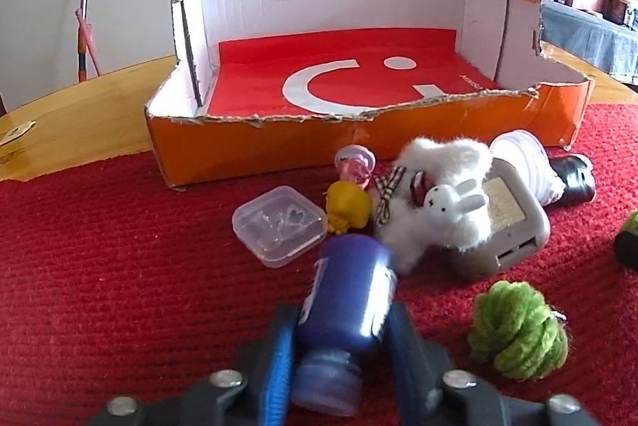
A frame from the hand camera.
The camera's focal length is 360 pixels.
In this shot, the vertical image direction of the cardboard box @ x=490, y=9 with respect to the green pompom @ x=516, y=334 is up.
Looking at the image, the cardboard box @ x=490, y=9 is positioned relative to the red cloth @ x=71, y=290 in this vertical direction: up.
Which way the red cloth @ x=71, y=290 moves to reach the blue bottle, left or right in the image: right.
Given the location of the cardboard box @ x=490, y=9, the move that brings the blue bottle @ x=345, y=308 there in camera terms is 145 mm to the right, 233 mm up and 177 mm forward.
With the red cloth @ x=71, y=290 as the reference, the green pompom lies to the right in the picture.
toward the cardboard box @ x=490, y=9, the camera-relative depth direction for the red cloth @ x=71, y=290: farther
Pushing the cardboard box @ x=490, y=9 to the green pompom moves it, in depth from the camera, closer
